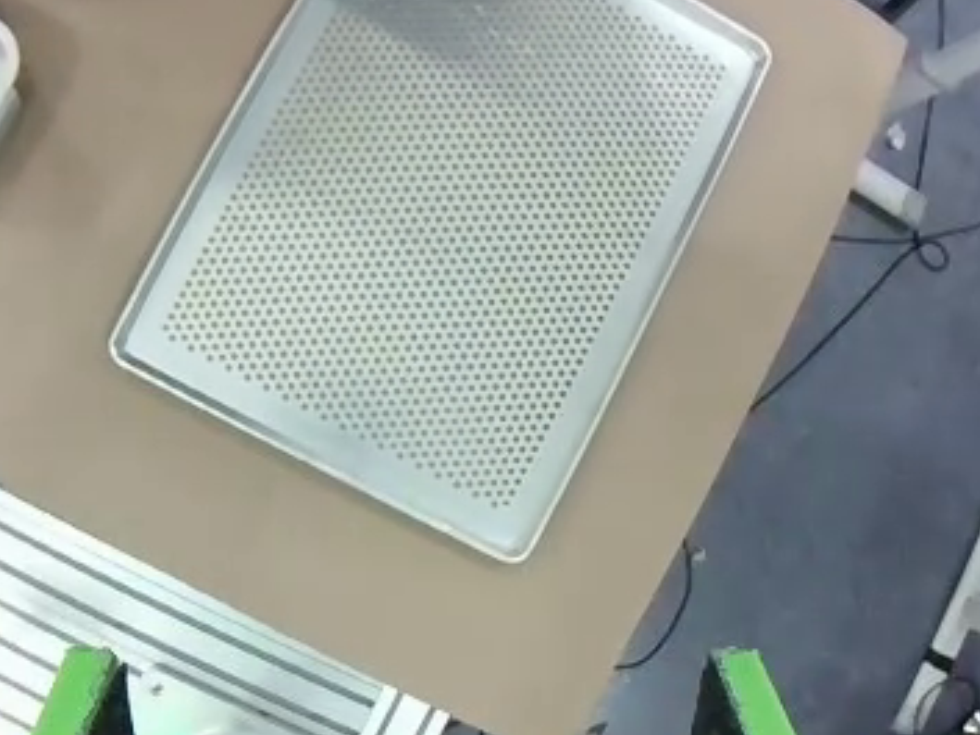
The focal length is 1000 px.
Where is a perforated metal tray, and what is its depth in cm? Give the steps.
Position in the image: (451, 192)
Edge pixels: (242, 94), (653, 309)
Apparent size = √((653 − 242)² + (309 − 94)²) = 464 px
True size ≈ 30.9 cm
Distance from the camera = focal length × true size / apparent size = 1000 × 30.9 / 464 = 66.6 cm
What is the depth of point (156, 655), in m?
0.781
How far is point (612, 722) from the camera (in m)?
1.611
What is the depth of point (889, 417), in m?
1.631
